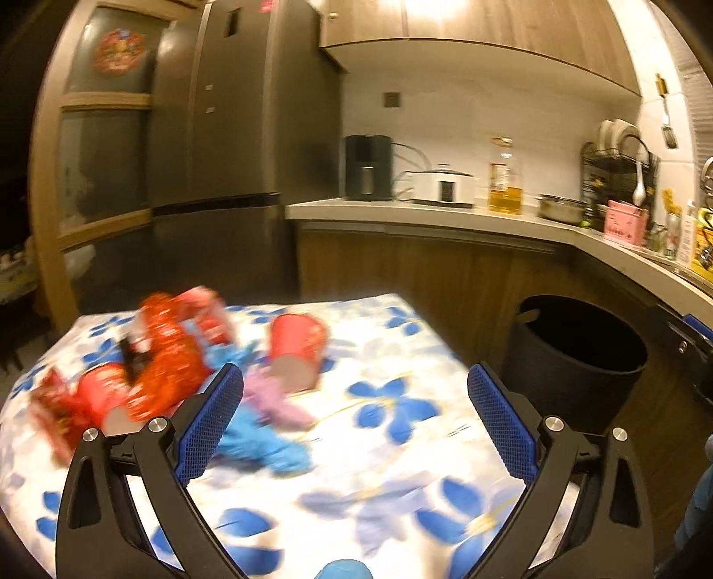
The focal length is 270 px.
nearest to cam (the spot at (x=395, y=493)|the spot at (x=193, y=87)) = spot at (x=395, y=493)
nearer the camera, the spot at (x=581, y=250) or the spot at (x=186, y=168) = spot at (x=581, y=250)
the spot at (x=230, y=273) depth (centimeters) = 94.3
the spot at (x=360, y=75) distance to camera (centimeters) = 113.7
